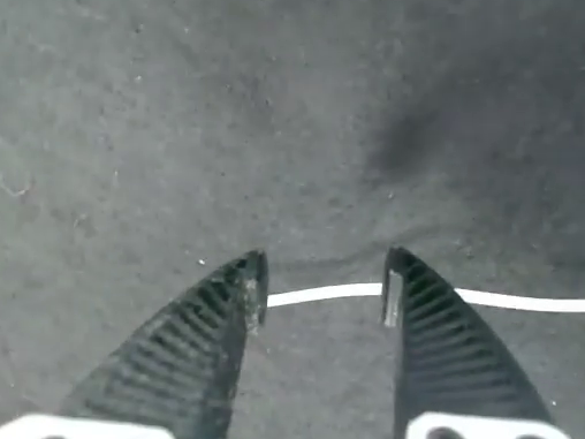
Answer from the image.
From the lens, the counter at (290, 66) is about five inches away.
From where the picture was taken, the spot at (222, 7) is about five inches away.
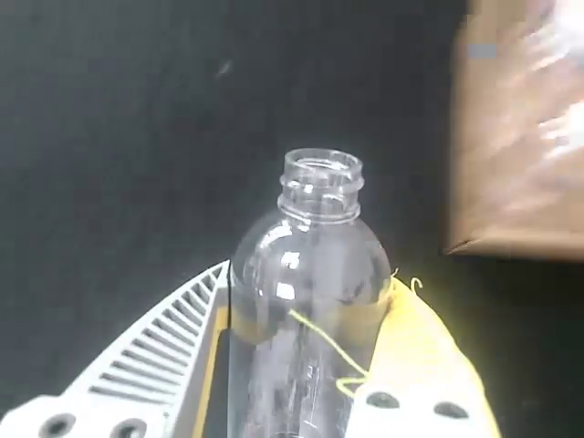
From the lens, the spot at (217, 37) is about thirteen inches away.
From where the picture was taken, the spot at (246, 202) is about twelve inches away.
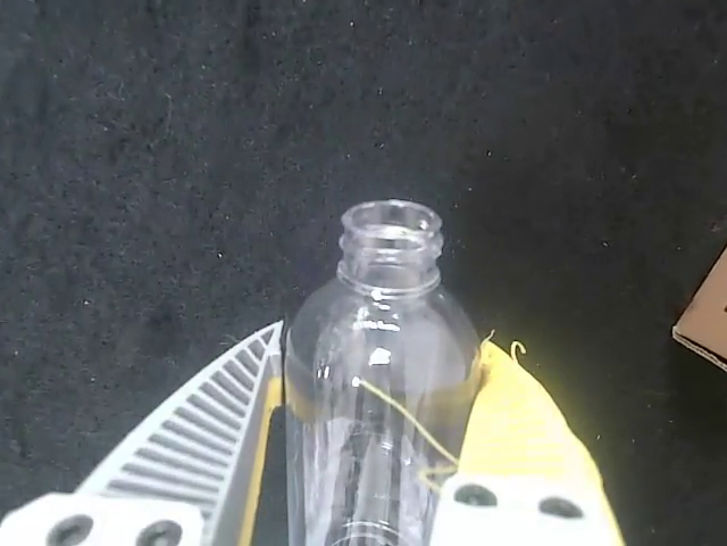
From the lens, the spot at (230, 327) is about seven inches away.
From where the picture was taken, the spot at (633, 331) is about seven inches away.
